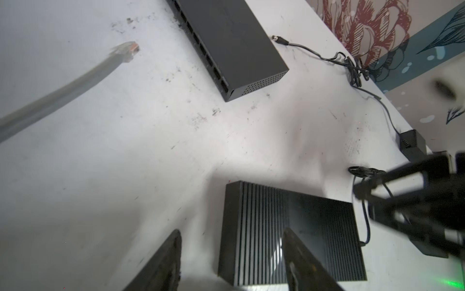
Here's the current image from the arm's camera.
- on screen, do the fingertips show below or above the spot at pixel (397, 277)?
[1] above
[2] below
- [1] above
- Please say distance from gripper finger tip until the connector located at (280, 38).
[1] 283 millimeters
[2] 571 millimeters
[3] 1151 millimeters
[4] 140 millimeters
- [1] 283 millimeters
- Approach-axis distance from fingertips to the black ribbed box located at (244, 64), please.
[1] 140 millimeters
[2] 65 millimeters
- [1] 140 millimeters
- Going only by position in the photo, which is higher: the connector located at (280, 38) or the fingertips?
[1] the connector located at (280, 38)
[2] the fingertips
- [1] the connector located at (280, 38)
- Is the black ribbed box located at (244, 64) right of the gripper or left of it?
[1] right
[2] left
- [1] right
